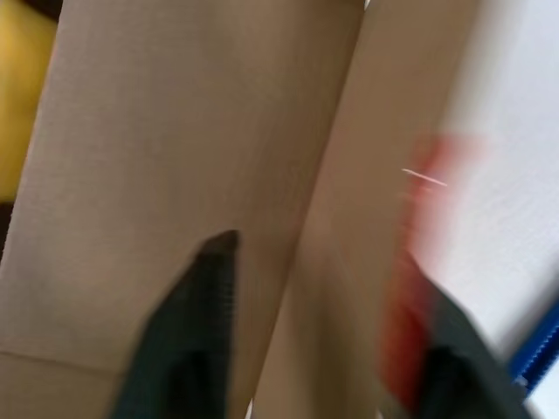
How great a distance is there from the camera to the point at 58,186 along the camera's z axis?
4.17 inches

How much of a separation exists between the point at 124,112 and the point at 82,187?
0.027 metres

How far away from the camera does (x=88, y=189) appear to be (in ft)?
0.354

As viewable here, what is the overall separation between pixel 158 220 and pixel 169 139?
1.03 inches

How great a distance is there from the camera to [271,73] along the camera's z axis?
0.109 meters

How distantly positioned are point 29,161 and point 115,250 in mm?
37

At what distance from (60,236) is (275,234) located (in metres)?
0.070

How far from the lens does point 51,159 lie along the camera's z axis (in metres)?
0.103

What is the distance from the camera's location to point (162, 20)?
101 mm

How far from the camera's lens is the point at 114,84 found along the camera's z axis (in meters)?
0.102

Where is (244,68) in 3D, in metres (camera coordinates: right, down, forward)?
(-0.008, -0.043, 0.108)

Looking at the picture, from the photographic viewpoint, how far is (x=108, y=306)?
0.111 meters

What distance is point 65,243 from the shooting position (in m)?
0.110

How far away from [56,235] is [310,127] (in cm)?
9.0

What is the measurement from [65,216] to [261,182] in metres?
0.064

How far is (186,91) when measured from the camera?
106 mm

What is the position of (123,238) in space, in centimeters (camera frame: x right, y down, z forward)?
(-4.8, 1.1, 11.1)

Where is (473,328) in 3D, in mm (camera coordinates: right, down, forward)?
(42, 26, 69)
